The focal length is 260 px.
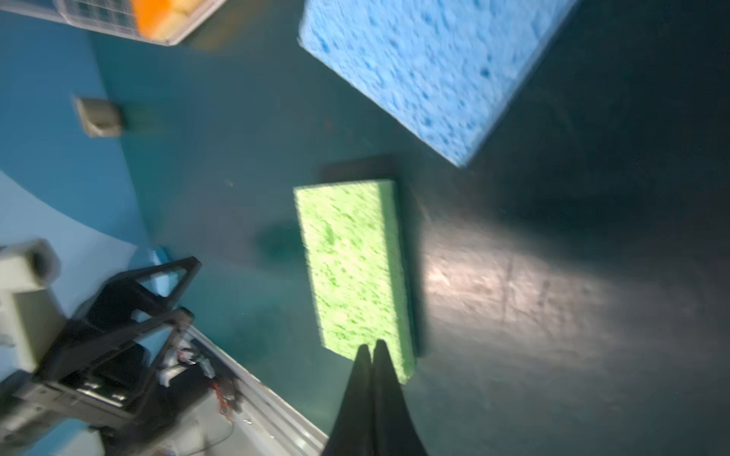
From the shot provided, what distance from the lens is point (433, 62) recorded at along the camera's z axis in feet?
0.367

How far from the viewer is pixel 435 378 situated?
0.165 metres

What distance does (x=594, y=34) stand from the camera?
90 millimetres

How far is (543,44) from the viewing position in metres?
0.090

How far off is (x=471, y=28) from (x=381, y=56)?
0.043m

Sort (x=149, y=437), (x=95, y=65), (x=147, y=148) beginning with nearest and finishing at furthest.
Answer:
(x=149, y=437)
(x=147, y=148)
(x=95, y=65)

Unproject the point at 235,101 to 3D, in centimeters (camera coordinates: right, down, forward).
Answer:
(-12.4, -9.7, 24.3)

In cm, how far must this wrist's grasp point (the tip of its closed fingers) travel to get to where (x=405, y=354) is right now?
7.4

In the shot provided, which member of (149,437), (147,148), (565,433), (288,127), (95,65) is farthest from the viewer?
(95,65)

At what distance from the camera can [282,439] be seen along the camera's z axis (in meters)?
0.349

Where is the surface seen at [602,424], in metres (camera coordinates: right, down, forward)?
(0.104, 0.089, 0.113)

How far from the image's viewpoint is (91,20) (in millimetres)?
234

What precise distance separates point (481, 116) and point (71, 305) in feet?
2.839

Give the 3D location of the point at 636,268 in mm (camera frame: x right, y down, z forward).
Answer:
(101, 21, 96)

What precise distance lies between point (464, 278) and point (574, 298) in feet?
0.151

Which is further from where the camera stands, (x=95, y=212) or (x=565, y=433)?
(x=95, y=212)

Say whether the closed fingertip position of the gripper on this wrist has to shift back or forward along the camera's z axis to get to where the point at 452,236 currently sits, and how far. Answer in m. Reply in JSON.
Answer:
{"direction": "forward", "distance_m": 0.043}

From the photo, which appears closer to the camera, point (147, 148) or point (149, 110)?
point (149, 110)

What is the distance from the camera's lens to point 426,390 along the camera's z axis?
0.565 ft

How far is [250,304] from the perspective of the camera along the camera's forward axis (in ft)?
1.054

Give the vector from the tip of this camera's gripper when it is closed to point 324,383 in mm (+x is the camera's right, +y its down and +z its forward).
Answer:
(-41, 109, 158)

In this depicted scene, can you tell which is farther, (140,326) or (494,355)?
(140,326)

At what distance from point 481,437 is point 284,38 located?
0.910 ft

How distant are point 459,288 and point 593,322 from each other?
0.056 metres

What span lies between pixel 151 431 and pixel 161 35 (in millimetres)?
518

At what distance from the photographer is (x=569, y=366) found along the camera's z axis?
117 mm

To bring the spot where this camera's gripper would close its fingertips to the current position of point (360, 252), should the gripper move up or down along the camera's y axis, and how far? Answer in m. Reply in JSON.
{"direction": "up", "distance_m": 0.027}
